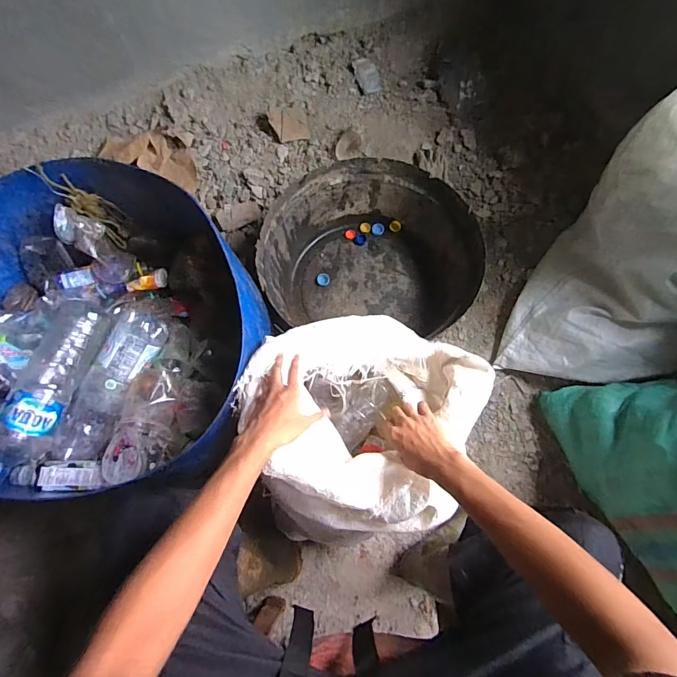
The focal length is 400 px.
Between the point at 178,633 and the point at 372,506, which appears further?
the point at 372,506

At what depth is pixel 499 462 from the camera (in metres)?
0.941

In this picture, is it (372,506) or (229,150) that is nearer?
(372,506)

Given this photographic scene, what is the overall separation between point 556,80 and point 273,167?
92.7 centimetres

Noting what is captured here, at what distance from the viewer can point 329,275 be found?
107.3cm

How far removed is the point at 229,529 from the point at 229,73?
1312 mm

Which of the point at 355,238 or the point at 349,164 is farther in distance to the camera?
the point at 355,238

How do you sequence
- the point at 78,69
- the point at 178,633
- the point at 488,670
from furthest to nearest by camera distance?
the point at 78,69 → the point at 488,670 → the point at 178,633

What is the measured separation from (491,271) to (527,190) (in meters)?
0.266

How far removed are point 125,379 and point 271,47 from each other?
1.117m

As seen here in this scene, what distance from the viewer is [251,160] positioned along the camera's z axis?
3.909ft

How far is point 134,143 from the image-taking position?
1.139m

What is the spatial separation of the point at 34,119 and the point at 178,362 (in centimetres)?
99.0

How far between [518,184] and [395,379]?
2.599ft

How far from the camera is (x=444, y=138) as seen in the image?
3.930 feet

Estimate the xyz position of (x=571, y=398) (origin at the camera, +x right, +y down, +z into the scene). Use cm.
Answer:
(52.5, 13.5, 89.6)

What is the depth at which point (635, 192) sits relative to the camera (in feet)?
2.692

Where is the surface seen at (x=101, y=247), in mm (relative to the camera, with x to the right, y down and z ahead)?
(-462, -176, 773)

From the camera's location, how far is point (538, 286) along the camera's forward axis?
1015mm

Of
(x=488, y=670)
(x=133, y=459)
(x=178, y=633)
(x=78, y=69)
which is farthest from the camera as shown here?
(x=78, y=69)

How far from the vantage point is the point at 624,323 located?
908 mm

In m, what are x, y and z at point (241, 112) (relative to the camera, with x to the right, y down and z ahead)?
(-0.304, -0.709, 1.243)

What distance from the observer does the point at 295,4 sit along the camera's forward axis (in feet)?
3.756
